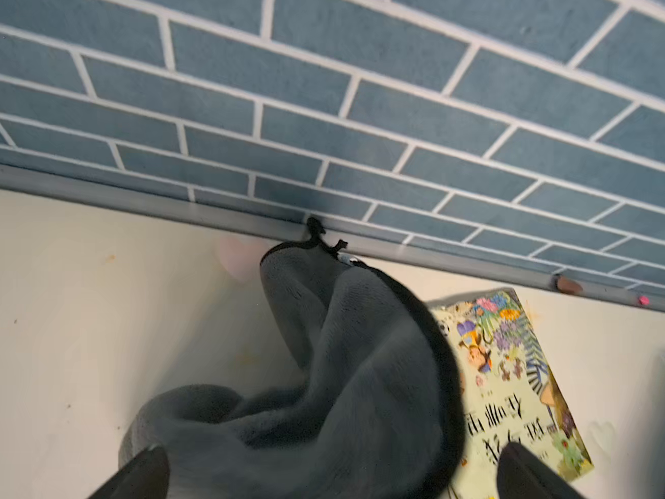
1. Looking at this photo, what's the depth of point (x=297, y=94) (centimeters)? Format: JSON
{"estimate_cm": 24.8}
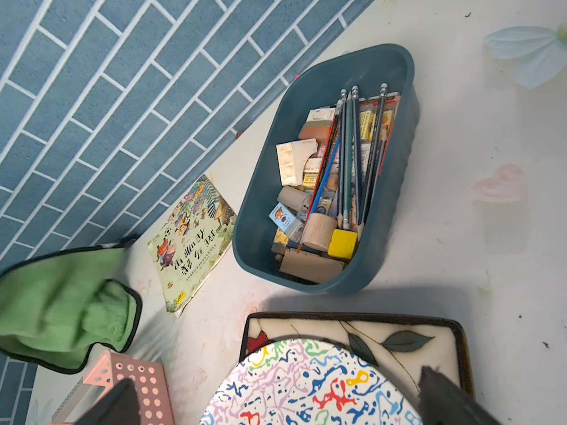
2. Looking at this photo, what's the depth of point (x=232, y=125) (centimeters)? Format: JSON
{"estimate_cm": 57.6}
